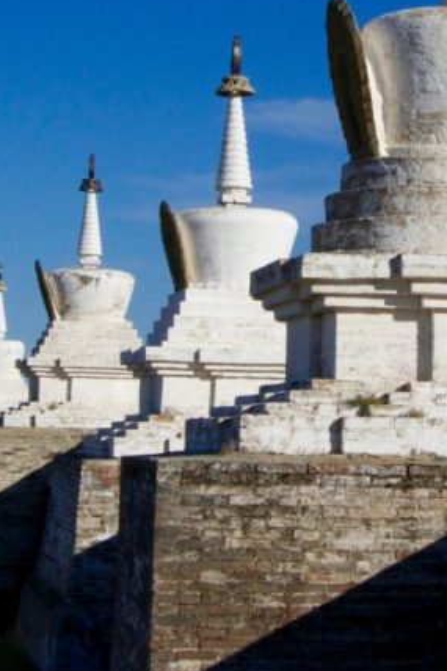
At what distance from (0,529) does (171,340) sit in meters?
3.56

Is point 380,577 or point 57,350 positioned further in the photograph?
point 57,350

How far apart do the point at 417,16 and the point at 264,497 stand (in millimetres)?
3086

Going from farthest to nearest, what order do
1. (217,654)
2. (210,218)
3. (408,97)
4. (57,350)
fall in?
(57,350)
(210,218)
(408,97)
(217,654)

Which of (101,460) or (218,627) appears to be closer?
(218,627)

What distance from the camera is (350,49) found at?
904 cm

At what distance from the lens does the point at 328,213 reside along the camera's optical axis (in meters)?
9.15

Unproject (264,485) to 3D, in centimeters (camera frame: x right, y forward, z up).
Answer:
(18, 714, -64)

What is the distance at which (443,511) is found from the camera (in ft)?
23.5

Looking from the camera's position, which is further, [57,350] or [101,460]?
[57,350]

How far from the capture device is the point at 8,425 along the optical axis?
20.1 metres

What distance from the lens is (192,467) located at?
23.3ft

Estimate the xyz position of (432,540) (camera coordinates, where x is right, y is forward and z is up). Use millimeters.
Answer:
(896, 7144, -875)

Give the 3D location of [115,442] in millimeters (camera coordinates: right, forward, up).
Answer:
(-819, 12654, -809)

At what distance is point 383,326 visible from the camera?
330 inches

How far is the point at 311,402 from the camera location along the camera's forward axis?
7.96m

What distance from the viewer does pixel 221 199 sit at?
15864mm

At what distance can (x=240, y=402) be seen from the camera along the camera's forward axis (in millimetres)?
9345

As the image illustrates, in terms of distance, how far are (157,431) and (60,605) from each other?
1.46m

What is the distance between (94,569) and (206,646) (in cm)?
546

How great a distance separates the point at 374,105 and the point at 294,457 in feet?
7.72

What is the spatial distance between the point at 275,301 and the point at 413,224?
1.03 m

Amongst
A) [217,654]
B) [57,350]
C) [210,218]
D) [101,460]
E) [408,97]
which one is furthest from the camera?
[57,350]
